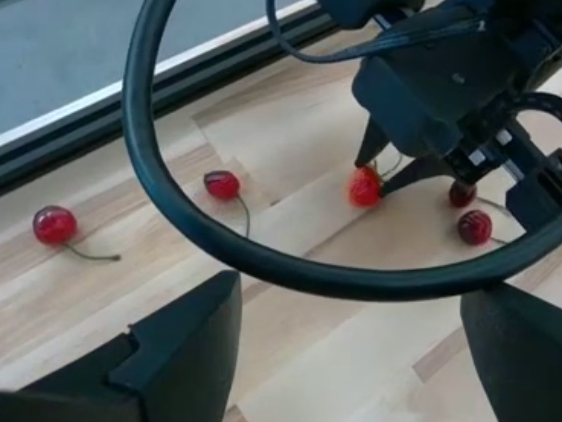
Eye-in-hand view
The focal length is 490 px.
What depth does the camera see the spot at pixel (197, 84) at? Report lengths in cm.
34.8 cm
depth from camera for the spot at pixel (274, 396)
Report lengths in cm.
28.1 cm
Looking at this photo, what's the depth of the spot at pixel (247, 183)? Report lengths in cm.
33.2 cm
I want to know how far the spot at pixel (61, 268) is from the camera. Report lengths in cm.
30.1 cm
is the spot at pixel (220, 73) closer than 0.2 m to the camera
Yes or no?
no
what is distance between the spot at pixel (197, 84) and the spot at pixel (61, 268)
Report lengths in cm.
15.0 cm
